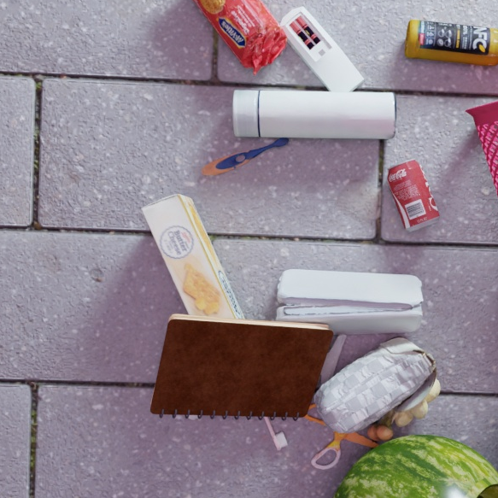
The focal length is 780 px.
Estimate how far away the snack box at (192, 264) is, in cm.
109.4
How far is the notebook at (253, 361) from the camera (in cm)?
107.2
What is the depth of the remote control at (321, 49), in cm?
113.3
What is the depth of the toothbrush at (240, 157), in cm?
113.9
